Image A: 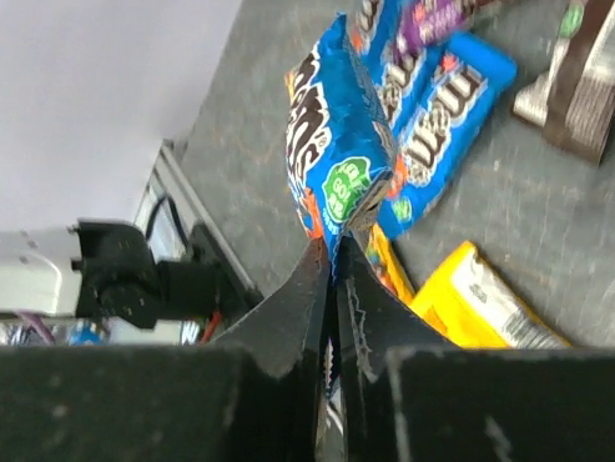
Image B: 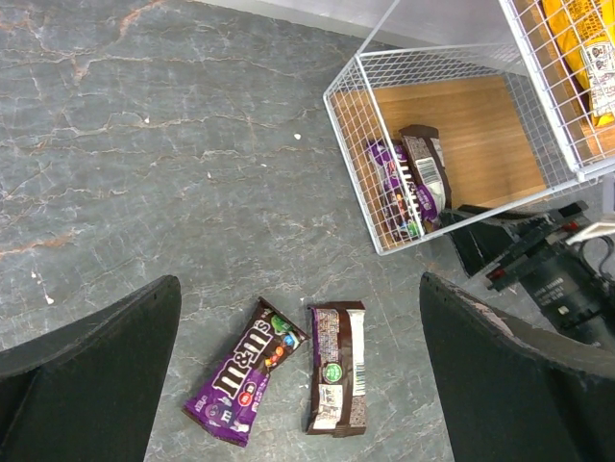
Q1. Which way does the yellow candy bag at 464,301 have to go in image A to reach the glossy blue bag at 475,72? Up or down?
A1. up

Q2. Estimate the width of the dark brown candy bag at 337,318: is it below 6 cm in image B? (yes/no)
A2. yes

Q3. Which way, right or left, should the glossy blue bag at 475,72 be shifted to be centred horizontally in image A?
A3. left

